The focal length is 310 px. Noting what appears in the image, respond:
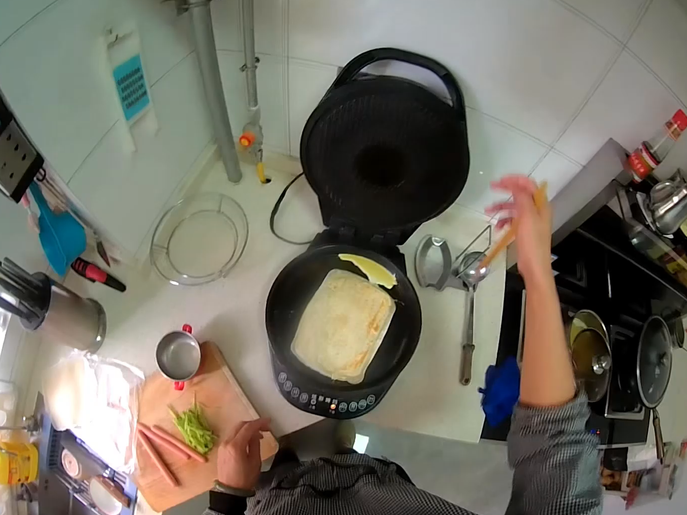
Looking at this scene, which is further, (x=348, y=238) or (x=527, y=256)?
(x=348, y=238)

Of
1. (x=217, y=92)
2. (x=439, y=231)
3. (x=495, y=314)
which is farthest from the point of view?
(x=439, y=231)

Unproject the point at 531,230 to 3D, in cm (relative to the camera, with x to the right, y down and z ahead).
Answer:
(22.3, -3.2, 31.7)

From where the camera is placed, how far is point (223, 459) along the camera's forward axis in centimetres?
36.1

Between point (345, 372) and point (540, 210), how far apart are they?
47.6 cm

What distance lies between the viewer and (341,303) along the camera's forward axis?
673mm

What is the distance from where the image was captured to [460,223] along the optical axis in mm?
826

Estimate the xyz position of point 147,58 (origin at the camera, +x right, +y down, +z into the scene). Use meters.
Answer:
(-0.383, -0.389, 0.418)

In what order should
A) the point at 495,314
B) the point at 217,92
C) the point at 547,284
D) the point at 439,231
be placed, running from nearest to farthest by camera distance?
the point at 547,284 < the point at 217,92 < the point at 495,314 < the point at 439,231

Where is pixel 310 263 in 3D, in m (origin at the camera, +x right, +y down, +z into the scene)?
(-0.074, 0.014, 0.705)

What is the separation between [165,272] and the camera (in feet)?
2.29

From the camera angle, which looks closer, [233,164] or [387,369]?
[387,369]

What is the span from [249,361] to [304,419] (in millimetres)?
180

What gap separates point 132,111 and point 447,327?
87.2 centimetres

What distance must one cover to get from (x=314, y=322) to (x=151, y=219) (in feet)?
1.61

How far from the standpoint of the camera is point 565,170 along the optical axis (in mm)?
535

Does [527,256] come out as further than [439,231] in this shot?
No

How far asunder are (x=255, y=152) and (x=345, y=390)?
1.976 ft

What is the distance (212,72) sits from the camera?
20.72 inches

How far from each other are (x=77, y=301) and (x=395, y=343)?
850 millimetres

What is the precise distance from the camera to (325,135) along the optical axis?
0.55 m

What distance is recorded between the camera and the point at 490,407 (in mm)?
641

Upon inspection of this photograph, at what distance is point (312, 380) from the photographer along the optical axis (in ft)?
1.95
